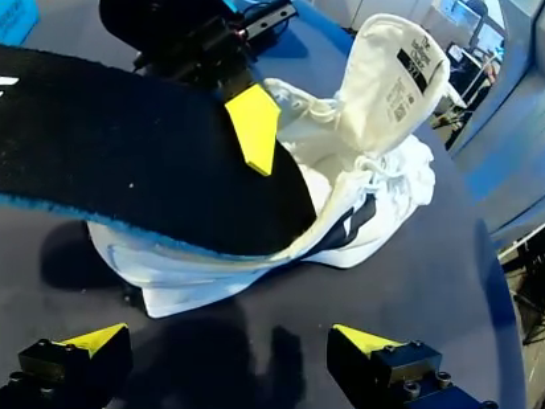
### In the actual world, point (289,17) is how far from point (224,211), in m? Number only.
0.141

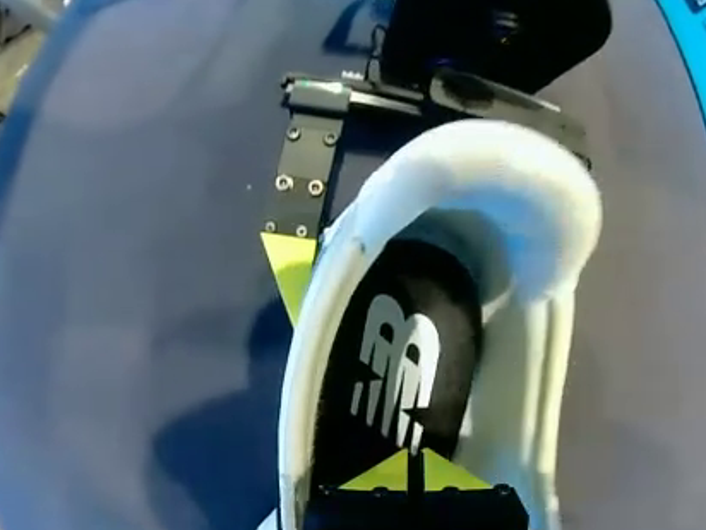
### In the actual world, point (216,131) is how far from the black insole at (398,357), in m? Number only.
0.152

